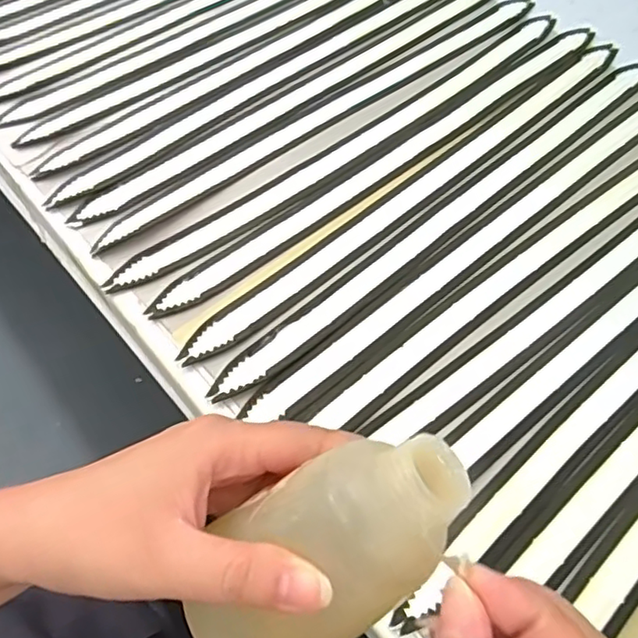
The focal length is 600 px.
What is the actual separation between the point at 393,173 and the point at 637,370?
10.70 inches

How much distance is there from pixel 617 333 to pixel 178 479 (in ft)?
1.274

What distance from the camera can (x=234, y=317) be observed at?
0.490 m

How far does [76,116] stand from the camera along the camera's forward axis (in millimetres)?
614

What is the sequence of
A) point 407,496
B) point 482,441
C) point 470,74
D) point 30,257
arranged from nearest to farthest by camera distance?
point 407,496 < point 482,441 < point 470,74 < point 30,257

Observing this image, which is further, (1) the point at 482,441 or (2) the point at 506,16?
(2) the point at 506,16

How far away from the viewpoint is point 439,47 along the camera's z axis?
65.9 cm

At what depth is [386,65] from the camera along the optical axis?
0.649 m

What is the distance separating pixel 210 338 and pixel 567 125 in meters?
0.404

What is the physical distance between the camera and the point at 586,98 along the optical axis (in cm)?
60.5

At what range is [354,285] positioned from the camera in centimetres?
50.7

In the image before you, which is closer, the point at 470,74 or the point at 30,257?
the point at 470,74

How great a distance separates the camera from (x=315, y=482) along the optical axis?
20.3 cm

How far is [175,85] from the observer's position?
2.090 feet

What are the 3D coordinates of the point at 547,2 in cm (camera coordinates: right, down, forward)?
(26.2, -36.3, 69.0)

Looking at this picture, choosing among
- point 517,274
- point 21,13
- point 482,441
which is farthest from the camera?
point 21,13

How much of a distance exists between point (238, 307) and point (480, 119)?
0.314 metres

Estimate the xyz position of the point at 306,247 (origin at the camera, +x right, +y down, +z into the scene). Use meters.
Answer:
(-0.011, -0.063, 0.530)

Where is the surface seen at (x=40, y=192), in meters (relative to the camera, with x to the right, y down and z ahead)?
(-0.260, -0.118, 0.560)

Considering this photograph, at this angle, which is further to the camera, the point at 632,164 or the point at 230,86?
the point at 230,86

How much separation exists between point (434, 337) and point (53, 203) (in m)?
0.365

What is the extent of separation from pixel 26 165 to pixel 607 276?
541mm

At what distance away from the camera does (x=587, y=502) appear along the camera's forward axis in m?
0.407
